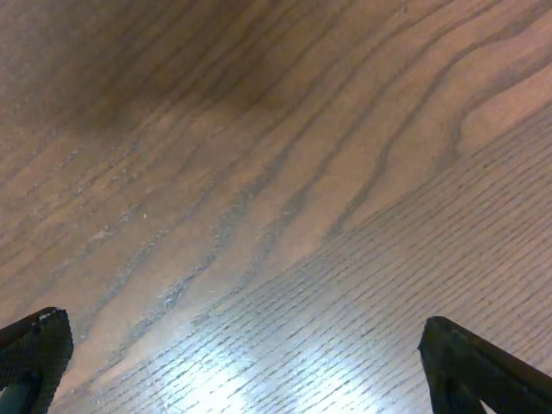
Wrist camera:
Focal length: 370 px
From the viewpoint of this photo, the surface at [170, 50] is 6.7 in away.
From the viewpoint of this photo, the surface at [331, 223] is 7.5 in away.
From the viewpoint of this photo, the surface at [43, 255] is 6.9 in away.
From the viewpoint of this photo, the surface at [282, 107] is 7.1 in away.
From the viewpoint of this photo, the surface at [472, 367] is 3.1 in away.
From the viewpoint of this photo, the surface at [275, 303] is 7.5 in away.
